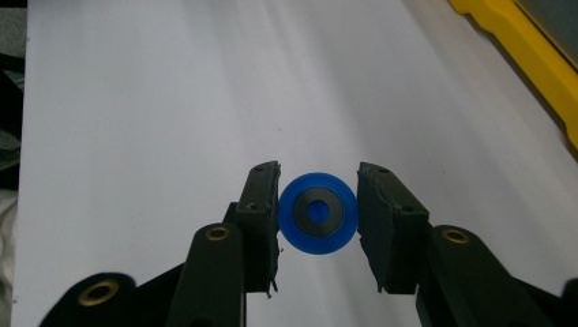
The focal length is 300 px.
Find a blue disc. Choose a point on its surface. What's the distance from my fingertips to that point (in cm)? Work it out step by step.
Where the fingertips would meet: at (312, 180), depth ≈ 11.2 cm
Blue disc: at (318, 202), depth ≈ 8.8 cm
Forward = object depth - fingertip depth = 8.8 - 11.2 = -2.4 cm
Right of the fingertips ≈ 0.0 cm
Down from the fingertips ≈ 0.5 cm
Distance = √(forward² + right² + down²) = √((-2.4)² + 0.0² + 0.5²) = 2.5 cm
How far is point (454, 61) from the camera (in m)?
0.21
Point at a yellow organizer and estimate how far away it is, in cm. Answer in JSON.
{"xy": [500, 17], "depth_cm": 19.2}
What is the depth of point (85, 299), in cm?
5.2
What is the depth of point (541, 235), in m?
0.16
